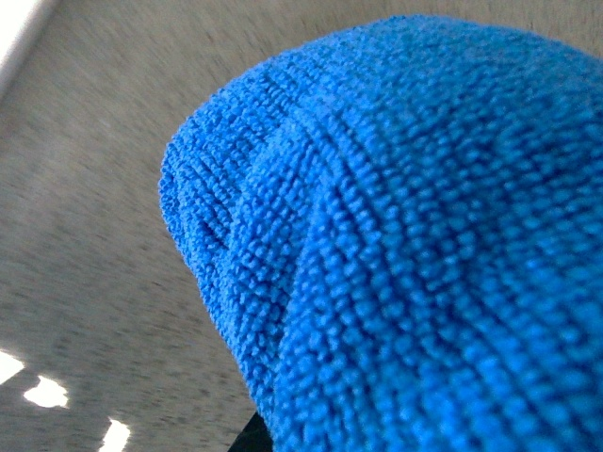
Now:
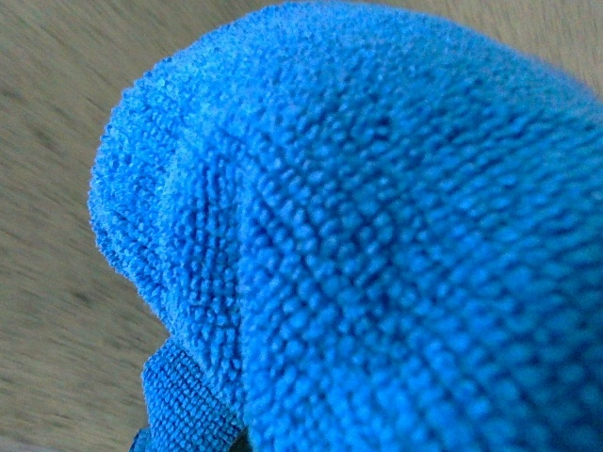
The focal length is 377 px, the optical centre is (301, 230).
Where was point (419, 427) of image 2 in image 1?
on the gripper
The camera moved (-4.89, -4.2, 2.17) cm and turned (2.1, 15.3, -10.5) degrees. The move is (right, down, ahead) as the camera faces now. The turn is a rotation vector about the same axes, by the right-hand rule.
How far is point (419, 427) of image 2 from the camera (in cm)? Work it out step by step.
In image 1: it moves with the camera, so can't triangulate
Depth ≈ 4.3 cm
